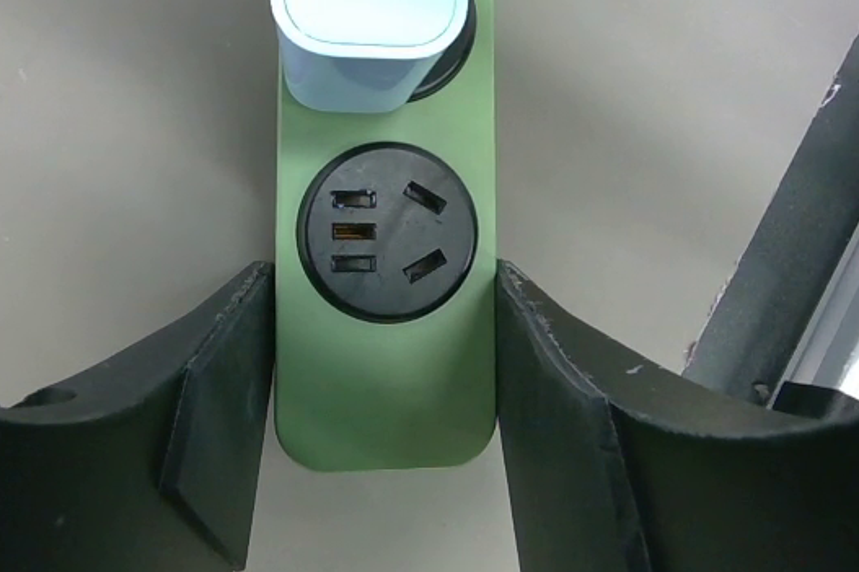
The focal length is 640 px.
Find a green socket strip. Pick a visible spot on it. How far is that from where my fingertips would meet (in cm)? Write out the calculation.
Where the fingertips would meet: at (382, 278), depth: about 14.9 cm
Green socket strip: at (372, 395), depth: about 12.8 cm
Forward = object depth - fingertip depth = 12.8 - 14.9 = -2.1 cm
Right of the fingertips: about -0.2 cm
Down from the fingertips: about 2.1 cm
Distance = sqrt(forward^2 + right^2 + down^2) = sqrt((-2.1)^2 + (-0.2)^2 + 2.1^2) = 3.0 cm
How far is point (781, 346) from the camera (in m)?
0.19
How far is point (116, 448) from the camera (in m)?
0.06
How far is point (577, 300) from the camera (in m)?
0.16
